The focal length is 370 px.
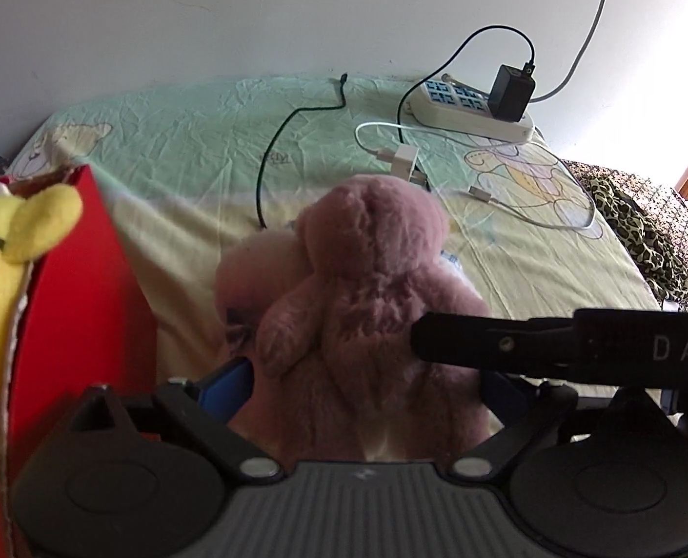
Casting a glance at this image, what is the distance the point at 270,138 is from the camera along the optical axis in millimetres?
368

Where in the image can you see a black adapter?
(512,90)

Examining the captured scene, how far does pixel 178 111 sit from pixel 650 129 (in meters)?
1.049

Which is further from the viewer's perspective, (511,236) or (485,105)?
(485,105)

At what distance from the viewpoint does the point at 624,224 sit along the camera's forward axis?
1.688 feet

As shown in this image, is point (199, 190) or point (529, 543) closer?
point (529, 543)

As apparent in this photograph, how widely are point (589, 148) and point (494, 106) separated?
0.486 m

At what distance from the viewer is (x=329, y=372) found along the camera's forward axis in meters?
0.139

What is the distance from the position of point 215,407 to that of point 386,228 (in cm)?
8.9

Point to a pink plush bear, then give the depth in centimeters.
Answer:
(356,300), 14.1 centimeters

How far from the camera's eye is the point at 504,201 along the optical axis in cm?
34.4

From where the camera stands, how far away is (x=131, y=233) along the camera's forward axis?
257 mm

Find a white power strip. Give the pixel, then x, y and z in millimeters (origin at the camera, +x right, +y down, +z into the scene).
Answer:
[468, 105], at (156, -221, 407)

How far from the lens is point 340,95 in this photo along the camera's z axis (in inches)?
17.68

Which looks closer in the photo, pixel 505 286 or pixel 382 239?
pixel 382 239

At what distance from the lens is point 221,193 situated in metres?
0.306

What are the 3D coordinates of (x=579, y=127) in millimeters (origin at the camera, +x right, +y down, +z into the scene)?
(511, -332, 622)

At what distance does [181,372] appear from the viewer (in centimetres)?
20.4

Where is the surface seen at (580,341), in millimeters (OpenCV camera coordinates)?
(57, 16, 74)

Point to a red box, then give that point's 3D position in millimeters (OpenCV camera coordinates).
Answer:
[83,300], at (-104, 9, 117)

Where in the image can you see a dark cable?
(266, 154)

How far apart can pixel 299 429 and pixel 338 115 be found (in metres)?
0.378
